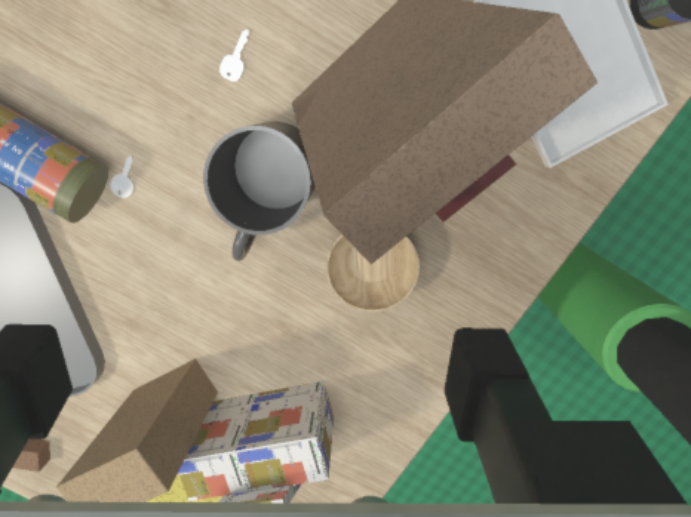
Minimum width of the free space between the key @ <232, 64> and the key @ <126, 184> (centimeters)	11.4 cm
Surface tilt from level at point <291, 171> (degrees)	0°
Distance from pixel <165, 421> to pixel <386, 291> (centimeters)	23.0 cm
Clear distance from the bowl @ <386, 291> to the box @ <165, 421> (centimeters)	16.9 cm
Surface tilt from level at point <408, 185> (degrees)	15°
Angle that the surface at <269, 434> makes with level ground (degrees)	90°
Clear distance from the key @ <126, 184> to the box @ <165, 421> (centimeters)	17.6 cm
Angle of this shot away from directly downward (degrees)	16°
